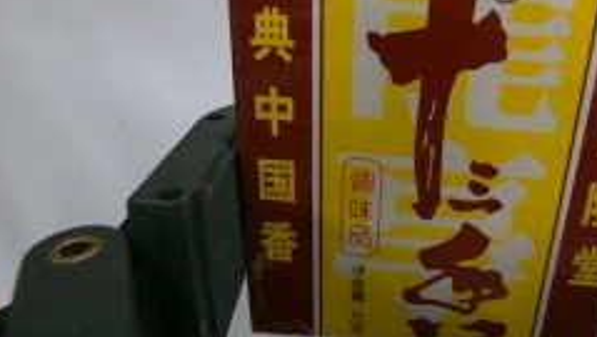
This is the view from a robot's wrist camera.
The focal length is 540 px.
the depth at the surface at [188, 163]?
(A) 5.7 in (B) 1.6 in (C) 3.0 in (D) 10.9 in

C

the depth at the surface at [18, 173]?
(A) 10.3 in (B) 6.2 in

B

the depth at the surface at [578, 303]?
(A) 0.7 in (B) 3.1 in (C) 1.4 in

B

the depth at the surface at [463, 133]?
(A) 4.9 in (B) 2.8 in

B

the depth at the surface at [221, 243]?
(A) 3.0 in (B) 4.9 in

A

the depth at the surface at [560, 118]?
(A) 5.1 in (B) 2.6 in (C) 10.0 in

B

